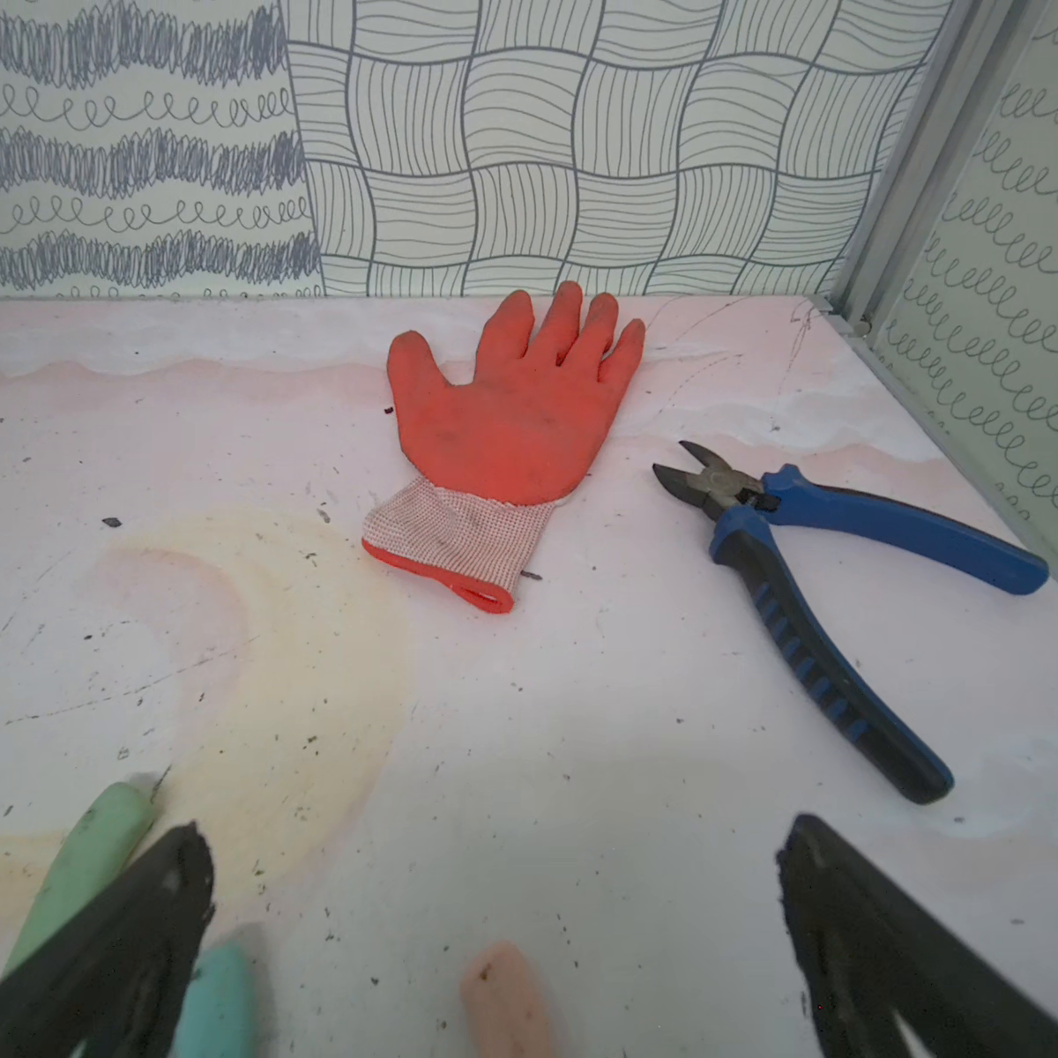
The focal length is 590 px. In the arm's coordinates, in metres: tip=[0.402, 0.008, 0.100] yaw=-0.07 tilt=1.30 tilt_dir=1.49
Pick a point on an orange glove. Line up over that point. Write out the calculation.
Orange glove: at (517, 411)
Spot straight below the gripper: (476, 980)
Gap right in the image ≈ 0.016 m
Gap up in the image ≈ 0.205 m
Image right, in the arm's axes = (cos(yaw), sin(yaw)) = (cos(-0.07), sin(-0.07)) = (0.998, -0.070)
Image up, in the arm's axes = (-sin(yaw), cos(yaw)) = (0.070, 0.998)
Move = gap right × image right + gap up × image up = 0.016 × (0.998, -0.070) + 0.205 × (0.070, 0.998) = (0.030, 0.203) m
Target = tip + move = (0.402, 0.008) + (0.030, 0.203) = (0.432, 0.211) m
Distance to move = √(0.030² + 0.203²) = 0.205 m
Lined up before the move (within 0.02 m)? 0.205 ≥ 0.02, so no
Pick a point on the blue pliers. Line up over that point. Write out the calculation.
Blue pliers: at (747, 515)
Spot straight below the gripper: (476, 980)
Gap right in the image ≈ 0.105 m
Gap up in the image ≈ 0.141 m
Image right, in the arm's axes = (cos(yaw), sin(yaw)) = (cos(-0.07), sin(-0.07)) = (0.998, -0.070)
Image up, in the arm's axes = (-sin(yaw), cos(yaw)) = (0.070, 0.998)
Move = gap right × image right + gap up × image up = 0.105 × (0.998, -0.070) + 0.141 × (0.070, 0.998) = (0.115, 0.133) m
Target = tip + move = (0.402, 0.008) + (0.115, 0.133) = (0.517, 0.141) m
Distance to move = √(0.115² + 0.133²) = 0.176 m
Lined up before the move (within 0.02 m)? 0.176 ≥ 0.02, so no
